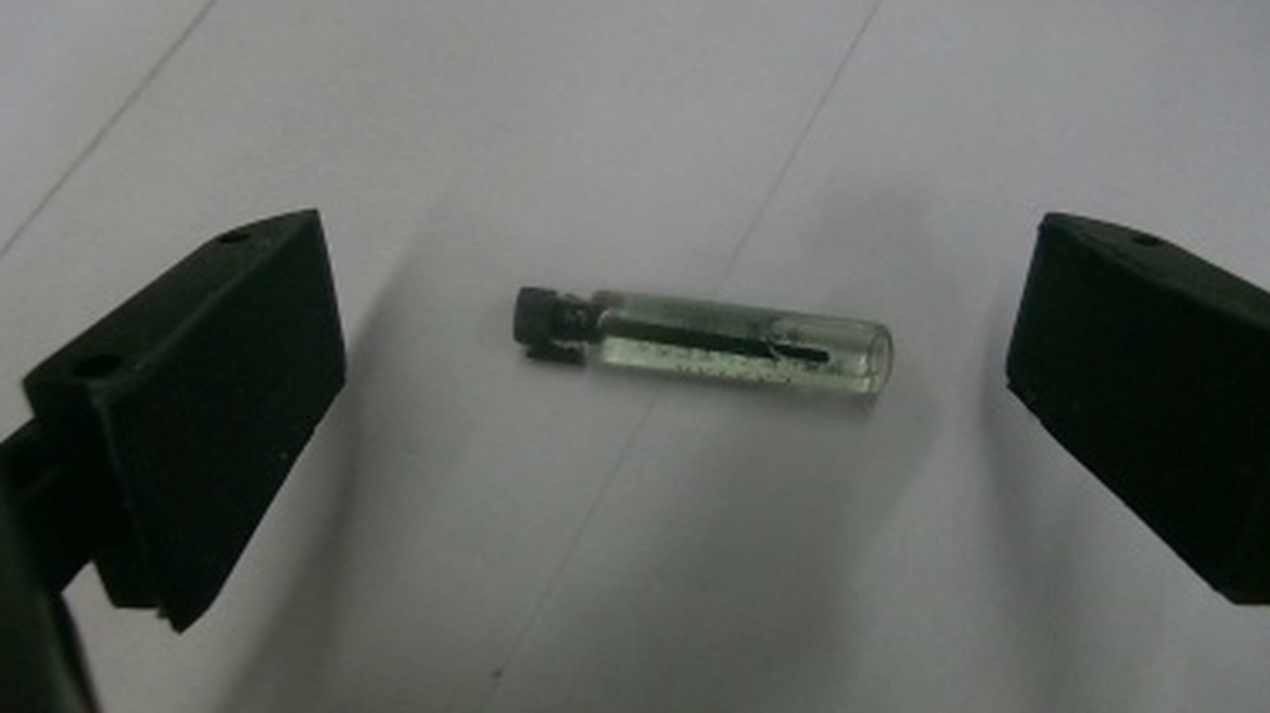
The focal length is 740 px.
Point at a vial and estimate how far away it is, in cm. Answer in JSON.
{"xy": [640, 332], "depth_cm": 10.4}
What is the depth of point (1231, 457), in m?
0.066
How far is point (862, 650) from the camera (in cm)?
10.2
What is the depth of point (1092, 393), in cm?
8.1
